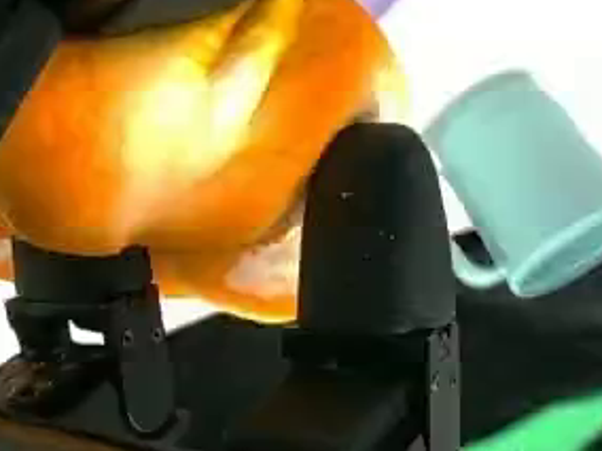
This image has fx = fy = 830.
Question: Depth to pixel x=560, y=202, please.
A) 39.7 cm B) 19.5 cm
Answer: A

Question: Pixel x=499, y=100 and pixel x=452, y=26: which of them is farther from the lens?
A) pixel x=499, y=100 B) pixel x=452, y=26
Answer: A

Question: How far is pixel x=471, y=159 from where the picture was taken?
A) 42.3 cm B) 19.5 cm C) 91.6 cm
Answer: A

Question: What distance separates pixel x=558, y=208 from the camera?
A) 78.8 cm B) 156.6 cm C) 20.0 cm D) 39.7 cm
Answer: D

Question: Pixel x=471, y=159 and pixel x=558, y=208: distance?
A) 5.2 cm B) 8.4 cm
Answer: A

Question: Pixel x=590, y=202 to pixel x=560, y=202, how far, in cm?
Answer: 1.4 cm

